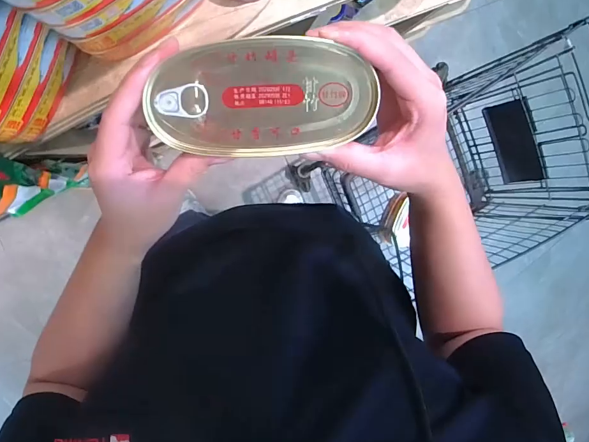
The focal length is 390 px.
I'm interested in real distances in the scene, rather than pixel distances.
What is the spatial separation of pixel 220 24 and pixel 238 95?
15.2 cm

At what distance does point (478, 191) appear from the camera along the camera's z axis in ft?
3.881

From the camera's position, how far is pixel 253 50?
0.709ft

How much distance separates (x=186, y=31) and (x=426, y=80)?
0.230 metres

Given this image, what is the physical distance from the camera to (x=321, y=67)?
8.93 inches

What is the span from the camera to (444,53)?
148.1 centimetres

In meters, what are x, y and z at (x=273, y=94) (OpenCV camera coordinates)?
(-0.011, -0.076, 0.229)

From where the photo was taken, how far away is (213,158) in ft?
0.813

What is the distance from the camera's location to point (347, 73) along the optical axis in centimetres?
23.1

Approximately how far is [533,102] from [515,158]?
16.9 cm

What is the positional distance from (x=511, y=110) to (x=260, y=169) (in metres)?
0.911

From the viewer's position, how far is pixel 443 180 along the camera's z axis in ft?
0.950

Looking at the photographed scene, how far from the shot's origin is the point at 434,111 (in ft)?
0.778

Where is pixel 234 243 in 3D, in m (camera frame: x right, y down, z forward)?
(-0.063, 0.024, 0.407)

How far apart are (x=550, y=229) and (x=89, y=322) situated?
38.32 inches

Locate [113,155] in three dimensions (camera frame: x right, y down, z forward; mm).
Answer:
(-112, -40, 222)

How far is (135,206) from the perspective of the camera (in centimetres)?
25.5
